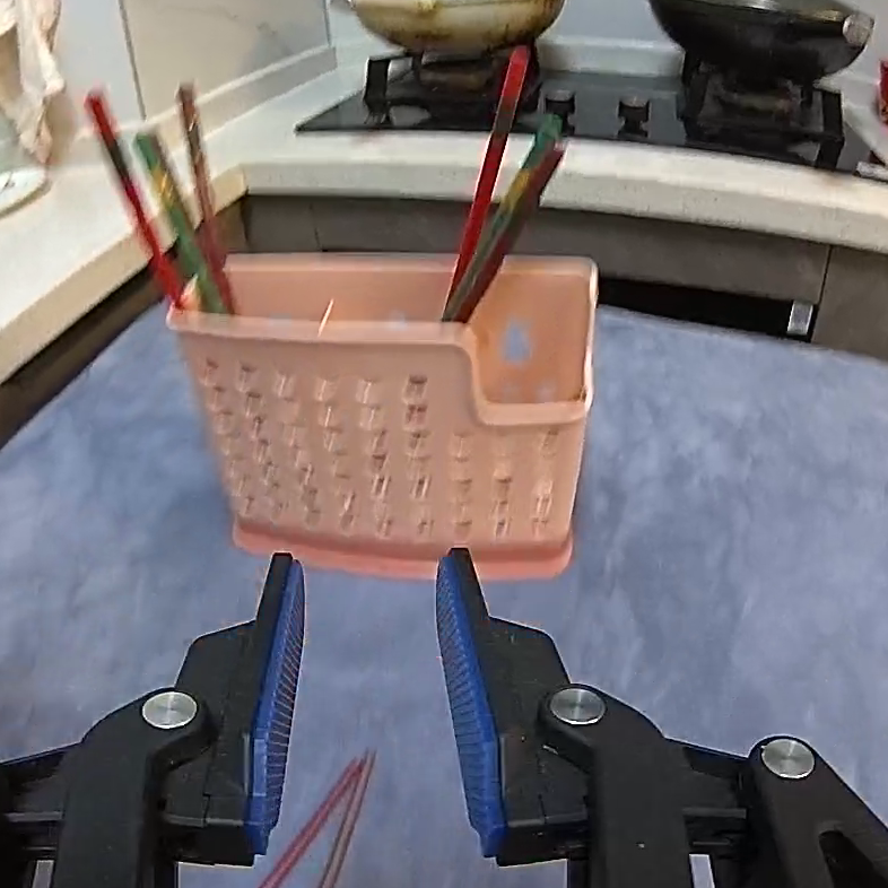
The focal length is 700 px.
* **the basket width (real):** 17.6cm
* **the basket/the red chopstick located at column 96, row 99 closer to camera:** the red chopstick
* **estimated 3D distance, the red chopstick located at column 96, row 99 to the basket located at column 379, row 436:** 18.9cm
